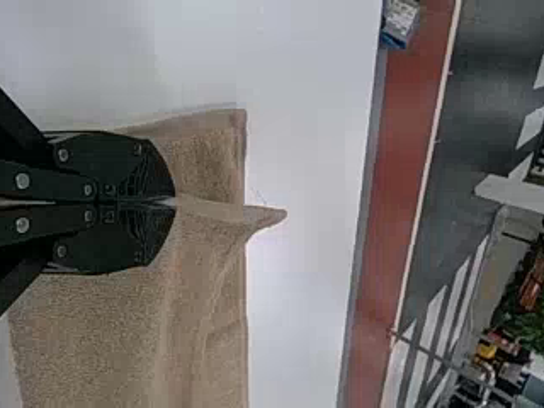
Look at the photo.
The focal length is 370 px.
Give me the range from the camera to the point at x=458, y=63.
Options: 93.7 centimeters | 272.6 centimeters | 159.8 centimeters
272.6 centimeters

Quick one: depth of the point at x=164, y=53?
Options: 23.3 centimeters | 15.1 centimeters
23.3 centimeters

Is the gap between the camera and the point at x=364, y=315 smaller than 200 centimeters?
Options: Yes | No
No

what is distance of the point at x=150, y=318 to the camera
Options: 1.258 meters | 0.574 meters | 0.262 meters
0.262 meters

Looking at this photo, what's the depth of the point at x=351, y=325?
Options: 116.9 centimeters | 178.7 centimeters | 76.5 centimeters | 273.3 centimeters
273.3 centimeters

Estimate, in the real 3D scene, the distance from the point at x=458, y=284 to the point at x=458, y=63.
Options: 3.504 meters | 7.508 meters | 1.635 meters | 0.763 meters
3.504 meters

